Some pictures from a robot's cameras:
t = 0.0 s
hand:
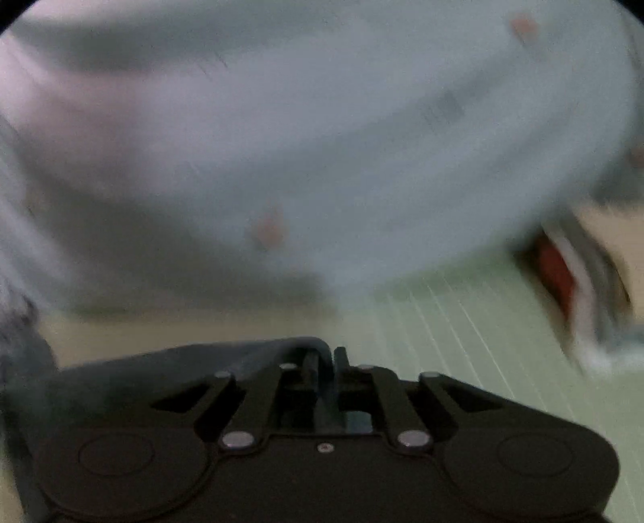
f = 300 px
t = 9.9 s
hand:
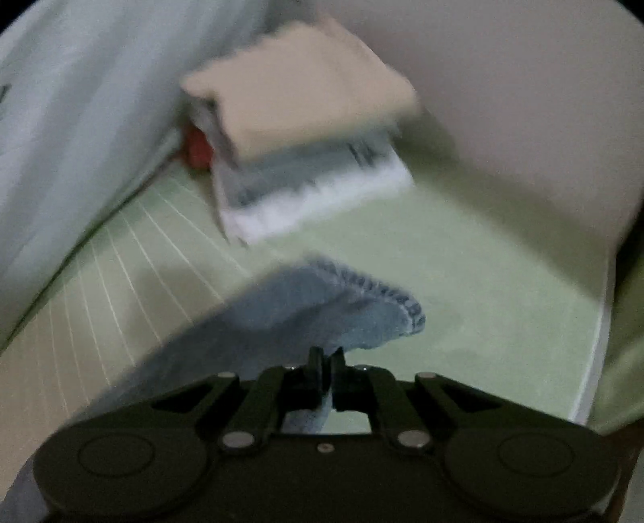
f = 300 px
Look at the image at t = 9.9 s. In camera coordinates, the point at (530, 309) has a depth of 22.9 cm.
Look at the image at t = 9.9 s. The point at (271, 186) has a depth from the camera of 28.3 cm.
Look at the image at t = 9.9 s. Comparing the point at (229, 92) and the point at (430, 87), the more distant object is the point at (430, 87).
